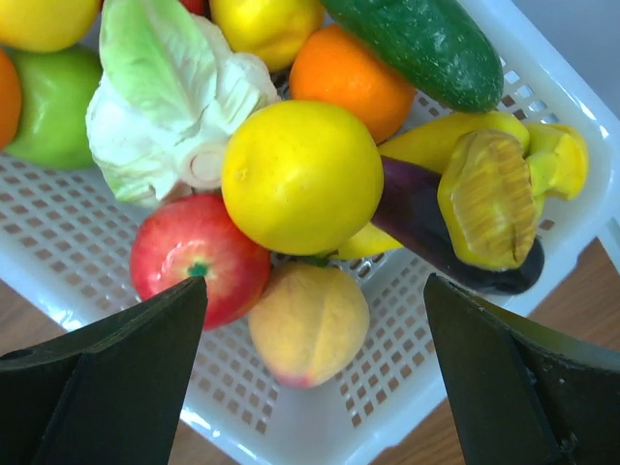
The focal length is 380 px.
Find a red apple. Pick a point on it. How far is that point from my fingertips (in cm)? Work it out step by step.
Where the fingertips would meet: pixel (314, 284), depth ≈ 14.9 cm
Red apple: pixel (190, 237), depth ≈ 19.0 cm
Forward = object depth − fingertip depth = 19.0 − 14.9 = 4.1 cm
Right of the fingertips ≈ -6.2 cm
Down from the fingertips ≈ -1.8 cm
Distance = √(forward² + right² + down²) = √(4.1² + (-6.2)² + (-1.8)²) = 7.6 cm
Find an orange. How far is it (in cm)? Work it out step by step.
Location: (336, 72)
Edge pixels: (300, 53), (408, 111)
Apparent size = √((408 − 300)² + (111 − 53)²) = 123 px
True size ≈ 7.2 cm
Distance from the camera = focal length × true size ÷ apparent size = 380 × 7.2 ÷ 123 = 22.2 cm
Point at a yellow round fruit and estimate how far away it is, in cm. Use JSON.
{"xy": [302, 171], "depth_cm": 16.2}
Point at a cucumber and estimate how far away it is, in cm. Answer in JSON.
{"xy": [429, 39], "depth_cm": 16.9}
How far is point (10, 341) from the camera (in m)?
0.30
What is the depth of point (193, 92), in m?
0.19
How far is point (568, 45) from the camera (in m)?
0.29
